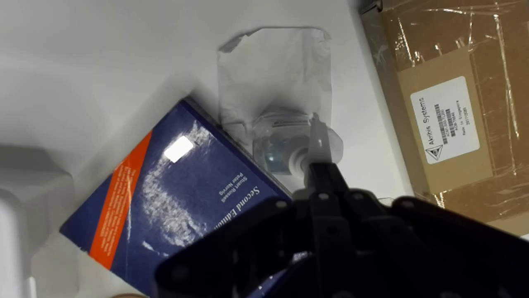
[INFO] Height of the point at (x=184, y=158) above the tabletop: 4 cm.
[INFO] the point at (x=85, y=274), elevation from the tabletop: 0 cm.
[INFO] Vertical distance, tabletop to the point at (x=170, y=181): 4 cm.
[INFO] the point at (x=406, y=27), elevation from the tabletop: 4 cm.
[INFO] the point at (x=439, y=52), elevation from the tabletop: 4 cm.
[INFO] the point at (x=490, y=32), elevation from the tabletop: 5 cm.
